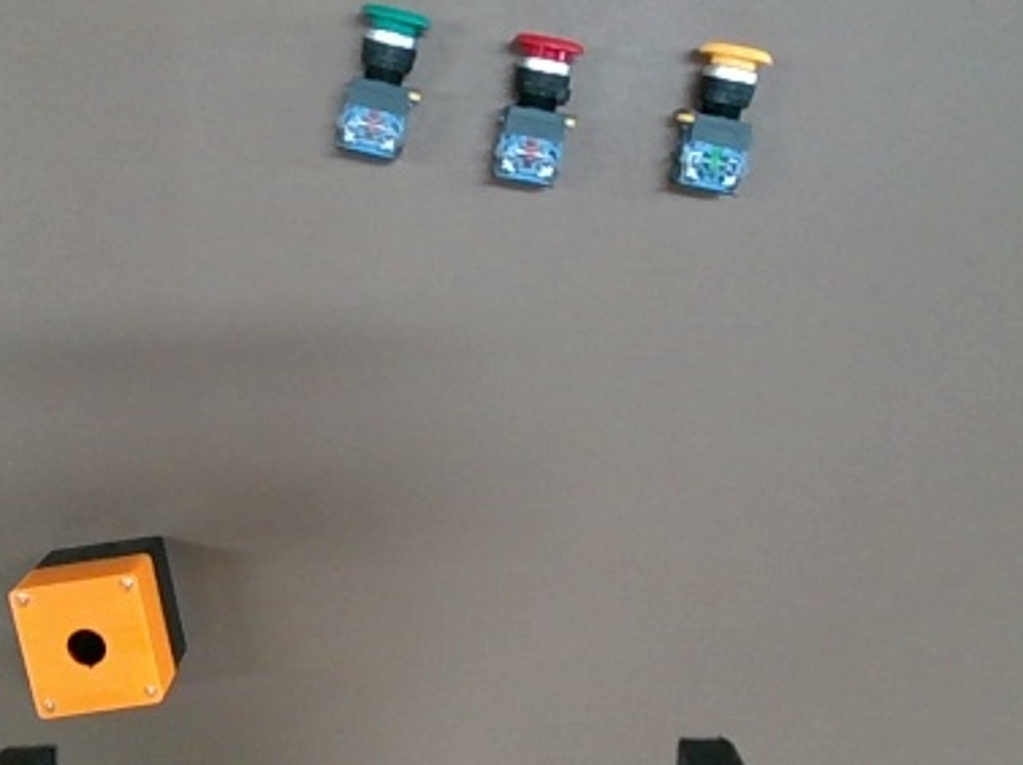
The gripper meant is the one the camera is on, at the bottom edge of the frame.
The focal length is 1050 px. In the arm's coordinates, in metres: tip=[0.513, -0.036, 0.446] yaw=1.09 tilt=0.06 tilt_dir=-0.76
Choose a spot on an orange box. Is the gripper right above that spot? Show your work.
Orange box: pixel (96, 606)
Going straight down, the gripper lands at: (424, 347)
Gap right in the image: about -0.180 m
Gap up in the image: about -0.132 m
Image right, in the arm's axes = (cos(yaw), sin(yaw)) = (cos(1.09), sin(1.09)) = (0.462, 0.887)
Image up, in the arm's axes = (-sin(yaw), cos(yaw)) = (-0.887, 0.462)
Move = gap right * image right + gap up * image up = -0.180 * (0.462, 0.887) + (-0.132) * (-0.887, 0.462) = (0.034, -0.221) m
New position = tip + move = (0.513, -0.036) + (0.034, -0.221) = (0.547, -0.257) m
Distance to move = sqrt(0.034^2 + (-0.221)^2) = 0.224 m
Lined up (within 0.02 m)? 0.224 >= 0.02, so no
